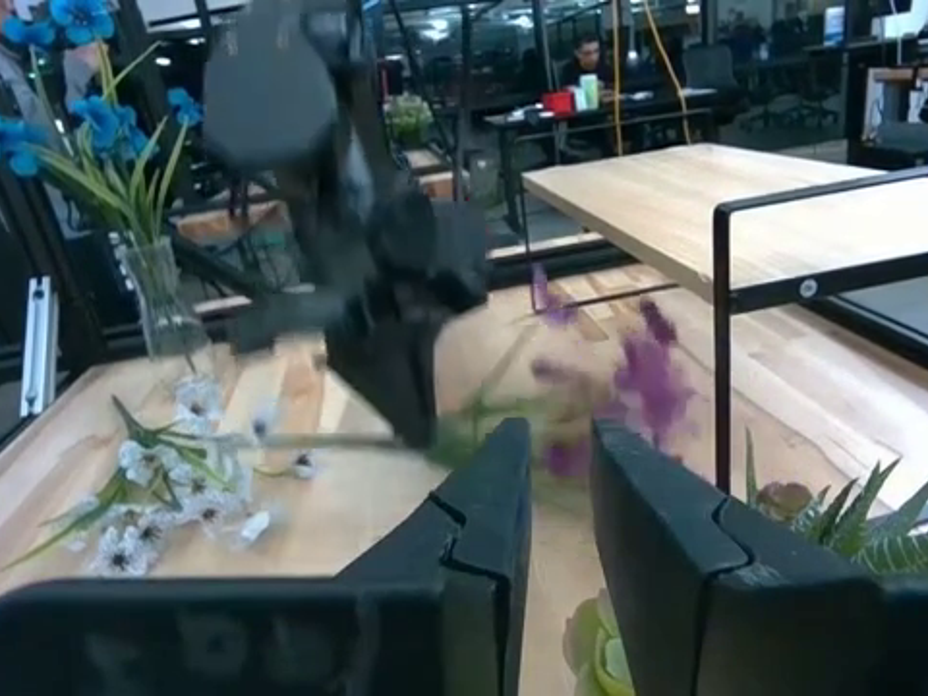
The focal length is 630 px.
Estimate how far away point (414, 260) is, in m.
0.35
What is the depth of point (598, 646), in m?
0.19
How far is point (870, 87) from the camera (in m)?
3.59
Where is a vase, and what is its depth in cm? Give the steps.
Location: (174, 335)
Edges: (140, 321), (190, 306)
Span in the image = √((190 − 140)² + (321 − 306)²) = 52 px
True span ≈ 4.8 cm
Distance from the camera = focal length × true span / span in the image = 630 × 4.8 / 52 = 58.2 cm
